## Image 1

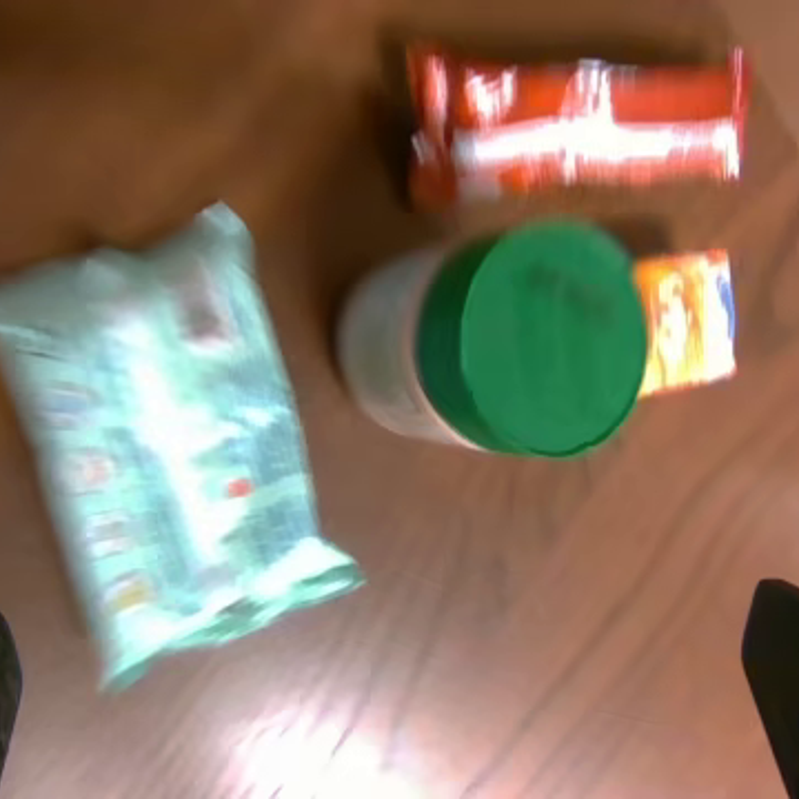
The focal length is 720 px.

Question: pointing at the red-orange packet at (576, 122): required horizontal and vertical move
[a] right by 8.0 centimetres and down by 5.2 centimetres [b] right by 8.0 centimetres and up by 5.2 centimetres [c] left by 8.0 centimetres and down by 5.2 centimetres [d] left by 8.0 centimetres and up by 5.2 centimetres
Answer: b

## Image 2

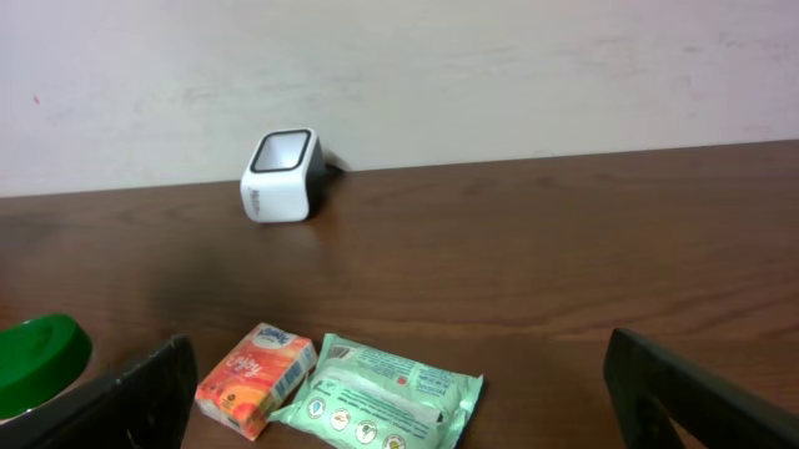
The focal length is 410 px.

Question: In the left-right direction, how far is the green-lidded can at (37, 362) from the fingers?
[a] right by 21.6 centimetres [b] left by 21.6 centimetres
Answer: b

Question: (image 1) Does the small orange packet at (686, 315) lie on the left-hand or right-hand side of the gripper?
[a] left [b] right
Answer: b

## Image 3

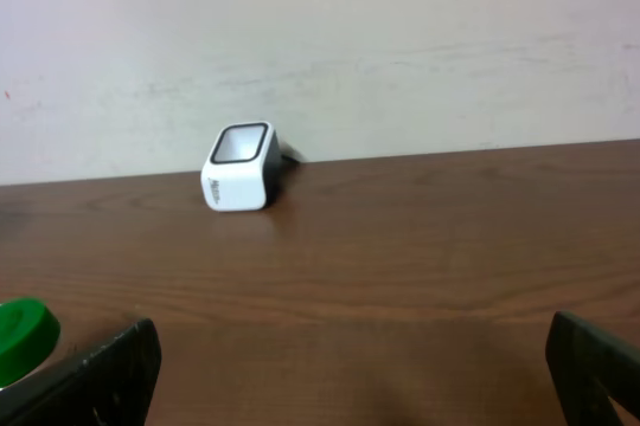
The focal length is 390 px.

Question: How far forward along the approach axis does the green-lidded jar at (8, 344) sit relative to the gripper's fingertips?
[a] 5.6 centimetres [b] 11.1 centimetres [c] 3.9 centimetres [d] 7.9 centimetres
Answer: b

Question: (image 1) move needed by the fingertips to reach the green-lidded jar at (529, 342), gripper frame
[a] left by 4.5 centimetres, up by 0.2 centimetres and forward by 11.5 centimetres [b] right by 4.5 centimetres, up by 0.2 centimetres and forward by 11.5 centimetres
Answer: b

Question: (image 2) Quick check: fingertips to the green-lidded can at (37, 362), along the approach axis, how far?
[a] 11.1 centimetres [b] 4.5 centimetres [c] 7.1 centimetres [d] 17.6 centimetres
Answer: a

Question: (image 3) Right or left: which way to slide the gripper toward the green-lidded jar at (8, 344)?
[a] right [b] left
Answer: b

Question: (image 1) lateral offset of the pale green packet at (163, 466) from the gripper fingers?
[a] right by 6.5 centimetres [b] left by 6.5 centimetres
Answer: b

